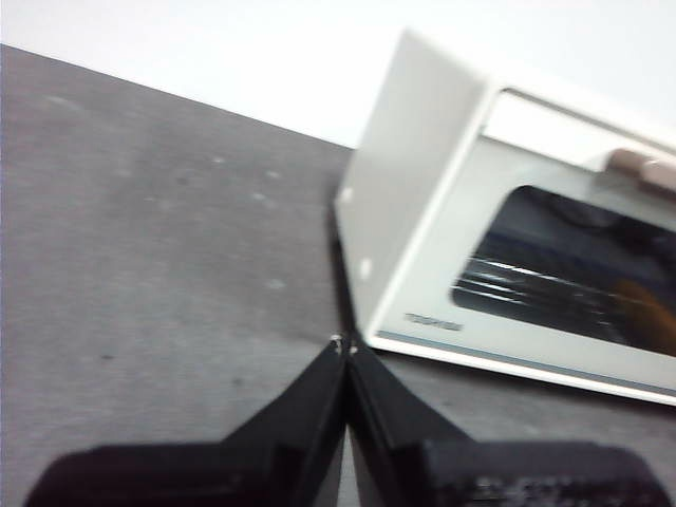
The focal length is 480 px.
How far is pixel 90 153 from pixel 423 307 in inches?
14.11

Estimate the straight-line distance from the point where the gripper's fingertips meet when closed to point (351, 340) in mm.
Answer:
8

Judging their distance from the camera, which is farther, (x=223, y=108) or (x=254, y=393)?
(x=223, y=108)

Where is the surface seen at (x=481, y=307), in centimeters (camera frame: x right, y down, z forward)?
(8.7, 3.5, 31.1)

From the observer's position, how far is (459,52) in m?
0.28

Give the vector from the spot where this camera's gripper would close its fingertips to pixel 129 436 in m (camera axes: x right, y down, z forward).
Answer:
(-0.106, 0.059, 0.110)

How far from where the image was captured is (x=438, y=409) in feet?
1.07

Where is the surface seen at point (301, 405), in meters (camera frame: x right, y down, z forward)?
(-0.008, 0.029, 0.091)

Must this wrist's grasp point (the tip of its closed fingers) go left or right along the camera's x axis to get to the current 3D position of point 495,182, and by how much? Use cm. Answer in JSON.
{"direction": "right", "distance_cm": 7.9}

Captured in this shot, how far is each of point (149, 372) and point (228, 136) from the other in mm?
425

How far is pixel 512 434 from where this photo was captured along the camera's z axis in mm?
330

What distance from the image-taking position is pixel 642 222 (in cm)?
28.8

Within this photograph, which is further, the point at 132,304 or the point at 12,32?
the point at 12,32

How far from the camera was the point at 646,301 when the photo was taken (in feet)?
1.09

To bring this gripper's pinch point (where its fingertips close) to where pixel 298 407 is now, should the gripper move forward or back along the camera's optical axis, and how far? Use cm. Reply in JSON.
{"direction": "back", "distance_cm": 3.3}

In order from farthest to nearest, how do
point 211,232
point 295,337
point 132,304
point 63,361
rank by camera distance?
point 211,232, point 295,337, point 132,304, point 63,361

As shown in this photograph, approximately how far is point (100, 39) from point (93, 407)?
23.08 inches

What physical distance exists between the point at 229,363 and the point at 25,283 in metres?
0.13

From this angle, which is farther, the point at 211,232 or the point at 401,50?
the point at 211,232

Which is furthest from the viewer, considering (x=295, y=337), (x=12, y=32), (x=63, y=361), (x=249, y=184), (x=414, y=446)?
(x=12, y=32)

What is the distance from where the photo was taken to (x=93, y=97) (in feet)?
1.92

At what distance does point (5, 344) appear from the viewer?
252 millimetres

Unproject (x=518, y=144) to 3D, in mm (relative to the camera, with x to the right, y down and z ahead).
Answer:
(88, -56, 246)

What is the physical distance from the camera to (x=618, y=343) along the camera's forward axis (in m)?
0.34

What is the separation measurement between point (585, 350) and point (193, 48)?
24.32 inches

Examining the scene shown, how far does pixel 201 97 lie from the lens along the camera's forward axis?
2.328 ft

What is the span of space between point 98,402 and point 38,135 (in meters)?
0.33
